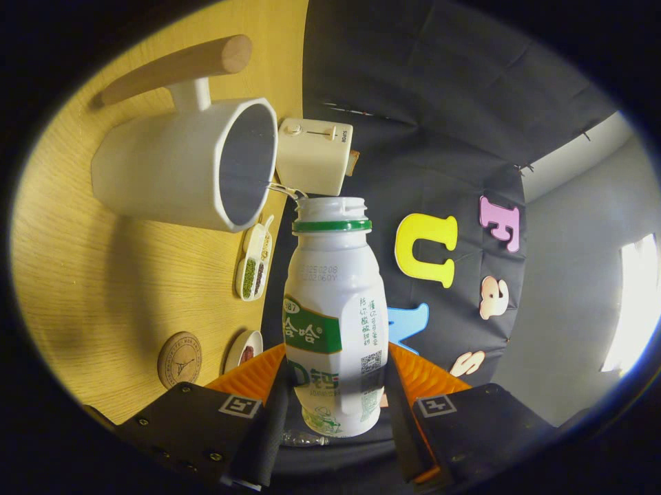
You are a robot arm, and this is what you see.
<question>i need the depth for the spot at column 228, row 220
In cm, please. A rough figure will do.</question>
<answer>9cm</answer>
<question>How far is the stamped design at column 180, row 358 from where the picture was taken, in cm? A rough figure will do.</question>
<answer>20cm</answer>
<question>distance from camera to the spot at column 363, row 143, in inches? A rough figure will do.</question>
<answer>36in</answer>
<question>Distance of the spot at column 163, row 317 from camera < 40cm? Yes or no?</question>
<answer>Yes</answer>
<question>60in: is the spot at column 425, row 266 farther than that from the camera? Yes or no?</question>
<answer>No</answer>
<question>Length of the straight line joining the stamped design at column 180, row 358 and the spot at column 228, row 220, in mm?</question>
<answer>249mm</answer>
